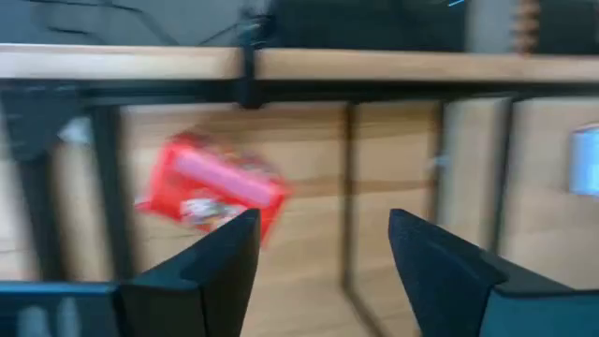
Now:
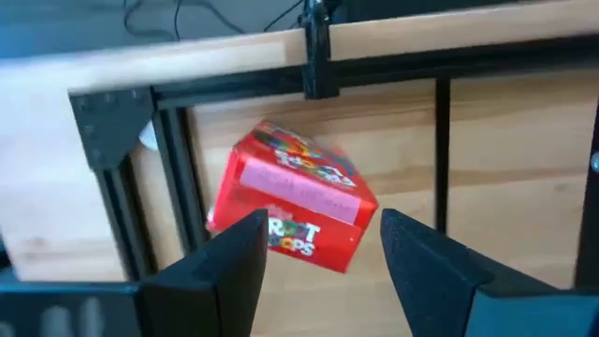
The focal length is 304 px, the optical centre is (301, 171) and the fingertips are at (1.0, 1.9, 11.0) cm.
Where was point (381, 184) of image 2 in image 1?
[300, 189]
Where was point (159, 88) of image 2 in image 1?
[88, 86]
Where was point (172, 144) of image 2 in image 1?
[99, 139]
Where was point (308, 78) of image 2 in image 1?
[239, 90]
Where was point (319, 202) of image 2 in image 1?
[243, 189]
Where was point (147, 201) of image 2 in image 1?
[65, 191]
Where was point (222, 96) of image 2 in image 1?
[152, 100]
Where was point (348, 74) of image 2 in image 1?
[275, 91]
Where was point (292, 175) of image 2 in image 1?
[221, 167]
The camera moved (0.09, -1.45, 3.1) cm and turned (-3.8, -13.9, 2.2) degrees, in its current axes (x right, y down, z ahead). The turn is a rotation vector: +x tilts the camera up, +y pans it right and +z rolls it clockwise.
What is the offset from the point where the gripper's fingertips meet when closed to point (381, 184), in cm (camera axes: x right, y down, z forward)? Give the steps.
In image 1: (300, 189)
Lens distortion: small
With the camera's turn undone = (300, 189) rotated by (3.8, 13.9, -2.2) degrees = (375, 168)
Shift in y = 168 - 184 = -16 px
Pixels from centre = 168 - 171 = -3 px
Depth = (focal length * move down - pixels from centre * move ahead) / shift = (304 * (-1.45) - (-3) * 3.1) / (-16) = (-440.8 - (-9.3)) / (-16) = -431.5 / (-16) = 27.0 cm
Right of the camera = (x - centre x) * depth / focal length = (381 - 301) * 27.0 / 304 = 7.1 cm
Down from the camera = (y - centre y) * depth / focal length = (184 - 171) * 27.0 / 304 = 1.2 cm
From the fingertips = (right, down, depth) - fingertips = (7.1, 1.2, 27.0) - (1.0, 1.9, 11.0) = (6.1, -0.7, 16.0) cm
Would closing now pinch that exact spot? no
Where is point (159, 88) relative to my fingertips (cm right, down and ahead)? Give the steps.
In image 1: (88, 86)
Lens distortion: small
With the camera's turn undone = (88, 86) rotated by (3.8, 13.9, -2.2) degrees = (178, 82)
Shift in x = 178 - 159 = 19 px
Pixels from centre = 178 - 301 = -123 px
Depth = (focal length * move right - pixels from centre * move ahead) / shift = (304 * 0.09 - (-123) * 3.1) / 19 = (27.36 - (-381.3)) / 19 = 408.66 / 19 = 21.5 cm
Right of the camera = (x - centre x) * depth / focal length = (159 - 301) * 21.5 / 304 = -10.0 cm
Down from the camera = (y - centre y) * depth / focal length = (88 - 171) * 21.5 / 304 = -5.9 cm
From the fingertips = (right, down, depth) - fingertips = (-10.0, -5.9, 21.5) - (1.0, 1.9, 11.0) = (-11.0, -7.8, 10.5) cm
Would closing now pinch that exact spot? no
